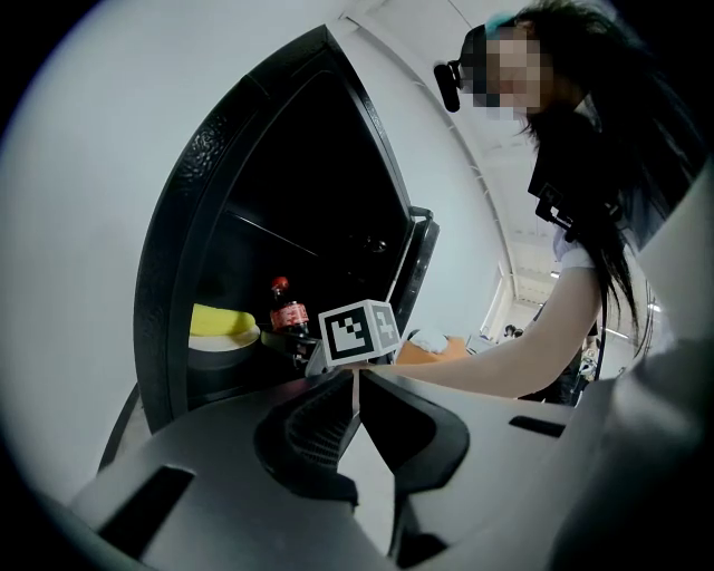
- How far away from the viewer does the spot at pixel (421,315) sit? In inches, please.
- 60.6 in
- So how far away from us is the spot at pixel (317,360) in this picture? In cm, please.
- 19.2 cm
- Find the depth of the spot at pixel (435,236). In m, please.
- 0.361 m
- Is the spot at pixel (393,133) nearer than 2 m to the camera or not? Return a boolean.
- true
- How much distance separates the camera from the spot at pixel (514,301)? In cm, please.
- 394.0 cm
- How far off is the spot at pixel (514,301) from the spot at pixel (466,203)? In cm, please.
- 434.7 cm
